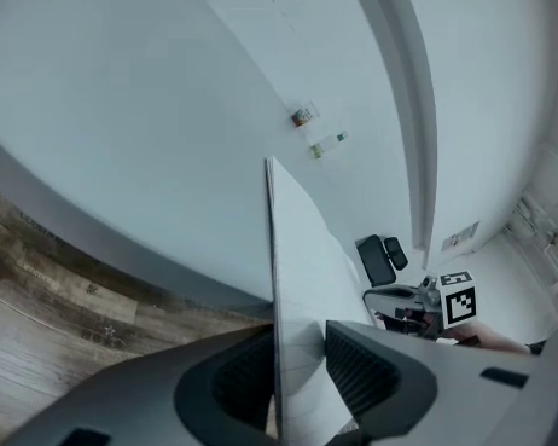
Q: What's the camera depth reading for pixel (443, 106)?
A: About 66.7 centimetres.
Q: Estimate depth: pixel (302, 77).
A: About 75.2 centimetres.
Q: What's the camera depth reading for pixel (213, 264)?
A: About 7.2 centimetres.
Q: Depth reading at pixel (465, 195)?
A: About 112.5 centimetres.
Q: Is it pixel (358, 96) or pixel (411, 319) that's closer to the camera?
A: Pixel (411, 319).
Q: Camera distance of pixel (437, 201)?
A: About 116.4 centimetres.
